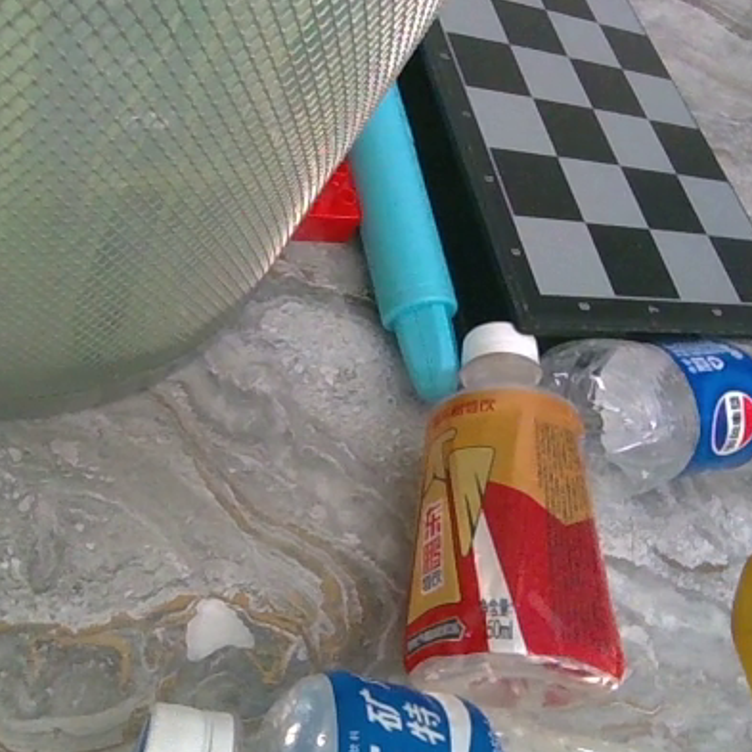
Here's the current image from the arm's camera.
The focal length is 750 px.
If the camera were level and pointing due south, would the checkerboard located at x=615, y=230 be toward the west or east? West.
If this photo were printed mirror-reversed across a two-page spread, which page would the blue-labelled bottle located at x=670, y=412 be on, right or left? Left.
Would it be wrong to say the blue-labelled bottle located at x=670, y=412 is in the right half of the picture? No.
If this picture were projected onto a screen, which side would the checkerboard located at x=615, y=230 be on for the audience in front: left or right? Right.
